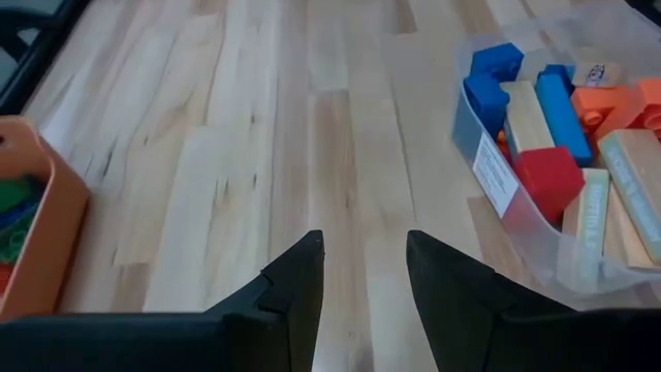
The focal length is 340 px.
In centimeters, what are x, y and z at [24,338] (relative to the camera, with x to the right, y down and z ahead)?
(-3.4, 1.6, 3.6)

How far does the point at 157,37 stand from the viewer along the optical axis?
0.454 metres

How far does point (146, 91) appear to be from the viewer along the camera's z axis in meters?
0.396

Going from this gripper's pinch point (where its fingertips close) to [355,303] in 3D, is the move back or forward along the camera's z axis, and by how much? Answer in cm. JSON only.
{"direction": "forward", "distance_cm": 13.1}

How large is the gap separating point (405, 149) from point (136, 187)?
0.848 feet

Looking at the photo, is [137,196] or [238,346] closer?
[238,346]

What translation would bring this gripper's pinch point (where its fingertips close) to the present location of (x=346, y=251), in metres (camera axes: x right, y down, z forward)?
(0.000, 0.030, 0.152)

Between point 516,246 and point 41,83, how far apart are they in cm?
58.0

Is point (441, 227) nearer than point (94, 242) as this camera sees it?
Yes

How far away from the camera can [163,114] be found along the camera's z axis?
0.371 metres

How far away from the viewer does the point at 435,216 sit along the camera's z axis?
10.53 inches

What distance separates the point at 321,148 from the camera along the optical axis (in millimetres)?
317

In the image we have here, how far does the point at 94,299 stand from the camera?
267mm

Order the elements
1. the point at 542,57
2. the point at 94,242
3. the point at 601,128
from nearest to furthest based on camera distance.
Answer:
the point at 601,128, the point at 94,242, the point at 542,57

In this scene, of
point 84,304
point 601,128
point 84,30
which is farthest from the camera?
point 84,30

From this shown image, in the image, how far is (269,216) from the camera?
0.940 ft

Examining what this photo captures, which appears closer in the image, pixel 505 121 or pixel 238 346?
pixel 238 346

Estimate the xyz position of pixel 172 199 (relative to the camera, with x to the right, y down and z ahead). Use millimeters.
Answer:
(-148, 10, 308)

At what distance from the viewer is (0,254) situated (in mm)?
267

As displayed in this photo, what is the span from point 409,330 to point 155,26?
50.8 centimetres

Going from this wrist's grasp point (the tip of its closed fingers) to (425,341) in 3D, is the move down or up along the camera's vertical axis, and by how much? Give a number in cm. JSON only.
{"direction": "down", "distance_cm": 8.2}

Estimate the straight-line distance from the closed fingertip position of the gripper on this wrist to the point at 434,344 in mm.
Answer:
36

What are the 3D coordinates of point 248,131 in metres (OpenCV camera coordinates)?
(-0.087, -0.058, 0.340)

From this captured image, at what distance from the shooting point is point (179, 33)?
1.483ft

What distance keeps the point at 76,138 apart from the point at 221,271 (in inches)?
9.97

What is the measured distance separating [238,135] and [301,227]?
127 mm

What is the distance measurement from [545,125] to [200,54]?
38.9cm
